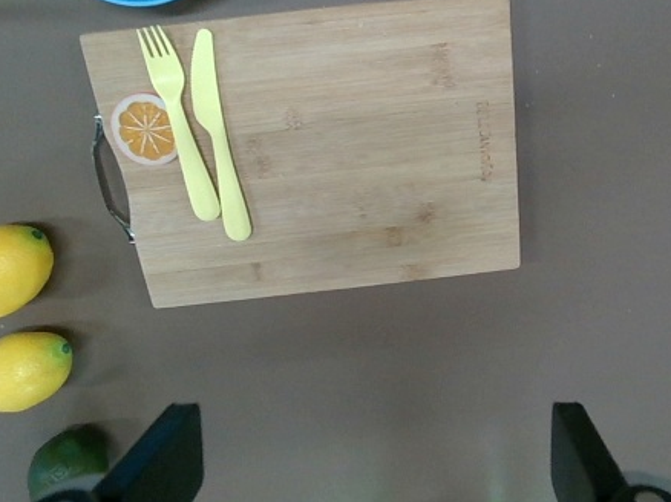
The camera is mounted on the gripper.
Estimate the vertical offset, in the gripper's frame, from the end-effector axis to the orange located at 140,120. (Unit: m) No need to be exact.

0.09 up

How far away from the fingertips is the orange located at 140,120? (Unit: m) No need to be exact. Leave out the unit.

0.38

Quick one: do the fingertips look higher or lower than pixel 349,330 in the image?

lower

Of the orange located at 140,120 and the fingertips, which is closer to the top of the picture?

the orange located at 140,120

